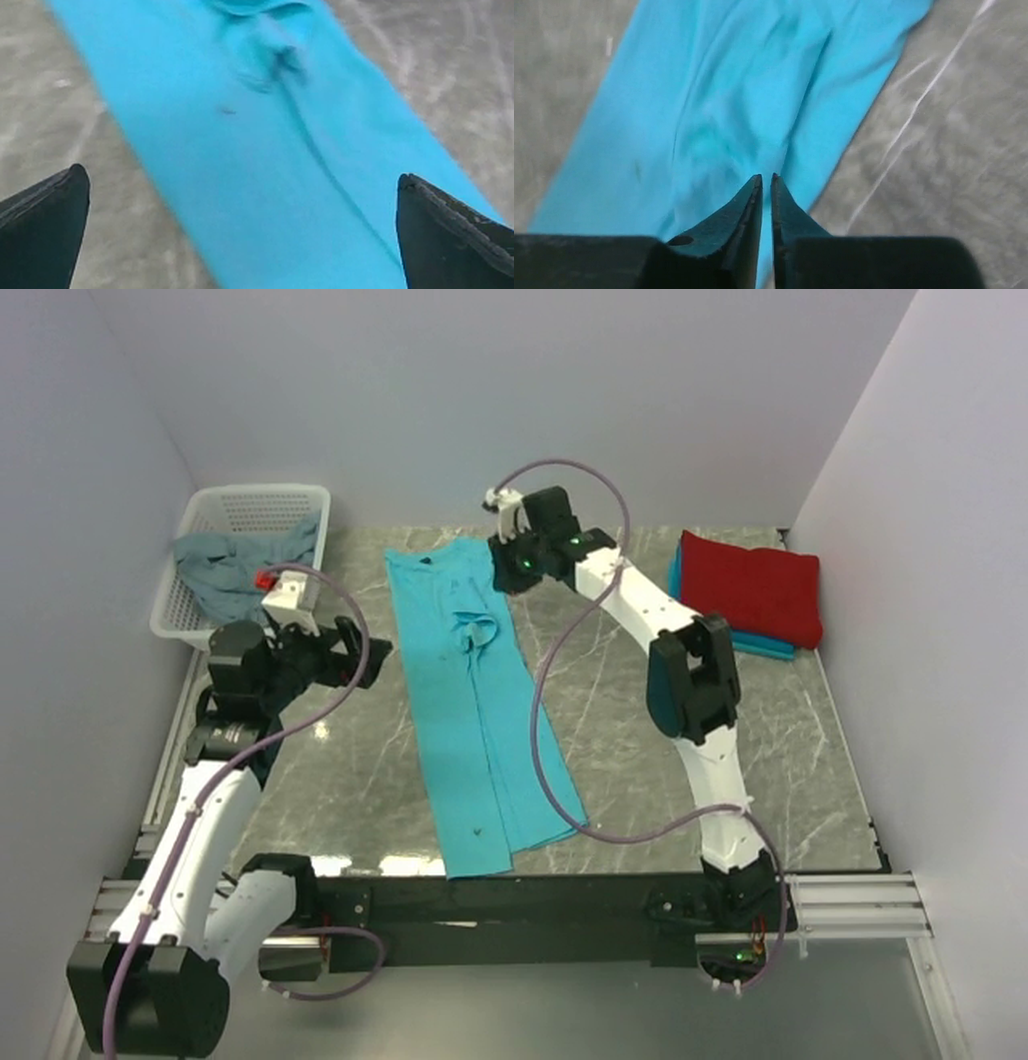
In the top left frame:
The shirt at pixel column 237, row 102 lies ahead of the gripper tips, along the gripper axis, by nineteen centimetres.
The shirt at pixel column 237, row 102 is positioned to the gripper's left.
